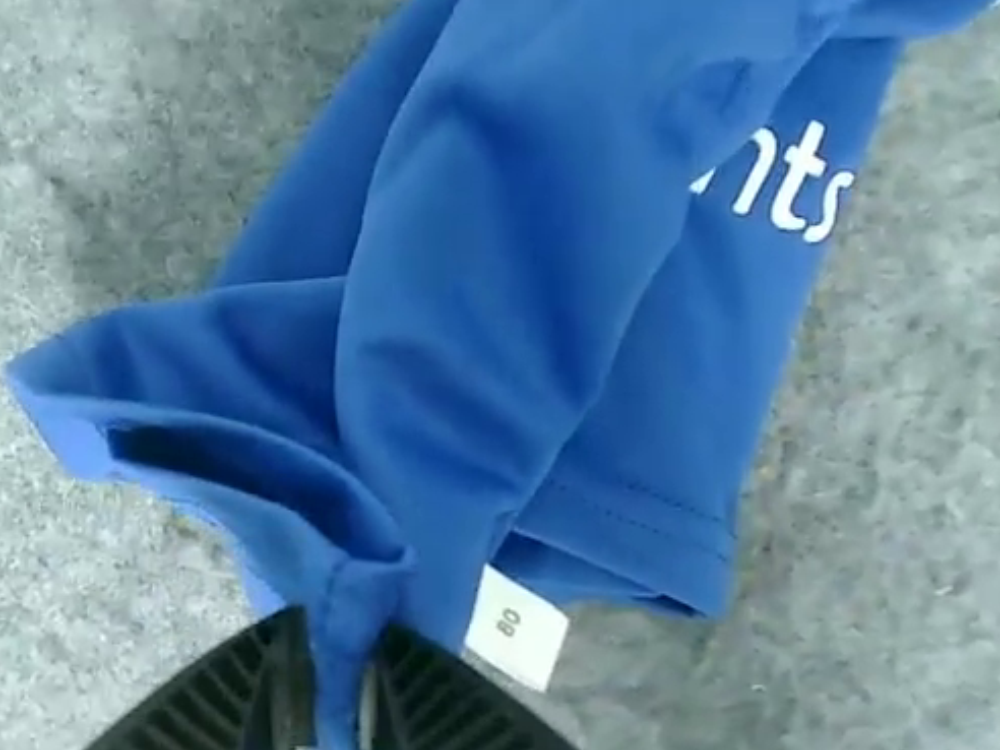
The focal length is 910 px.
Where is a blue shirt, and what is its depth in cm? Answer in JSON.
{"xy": [551, 295], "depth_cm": 14.3}
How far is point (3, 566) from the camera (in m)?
0.212
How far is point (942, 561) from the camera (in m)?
0.205
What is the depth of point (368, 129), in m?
0.170
